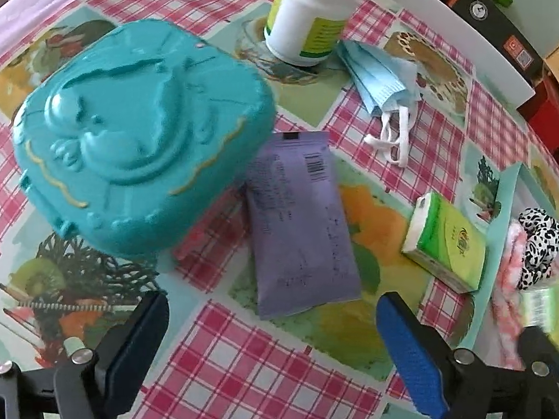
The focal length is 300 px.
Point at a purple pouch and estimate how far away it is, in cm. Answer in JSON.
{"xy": [300, 221], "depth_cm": 16.0}
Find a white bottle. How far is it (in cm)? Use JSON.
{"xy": [313, 3], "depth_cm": 16.0}
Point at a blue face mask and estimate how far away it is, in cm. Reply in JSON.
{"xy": [384, 84], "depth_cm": 18.9}
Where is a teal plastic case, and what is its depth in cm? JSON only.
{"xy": [138, 143], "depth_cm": 7.5}
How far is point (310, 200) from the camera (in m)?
0.17
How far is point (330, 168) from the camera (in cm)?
17.3
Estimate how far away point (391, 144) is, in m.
0.20
